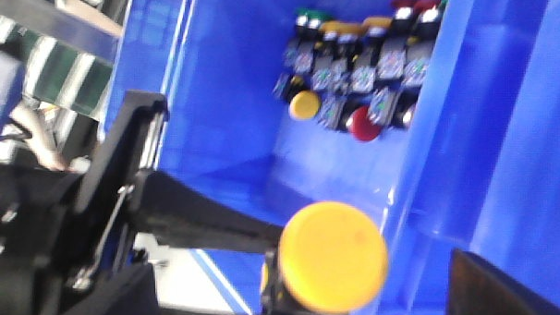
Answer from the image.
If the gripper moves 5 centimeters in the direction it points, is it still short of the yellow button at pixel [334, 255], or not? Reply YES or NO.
NO.
